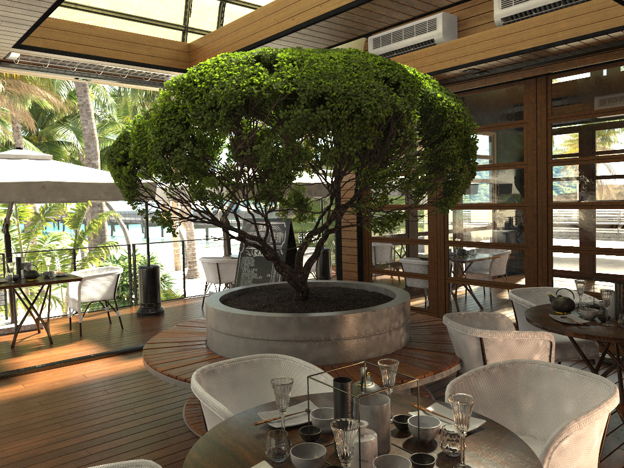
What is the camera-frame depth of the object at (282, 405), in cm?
189.1
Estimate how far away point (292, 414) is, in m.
2.095
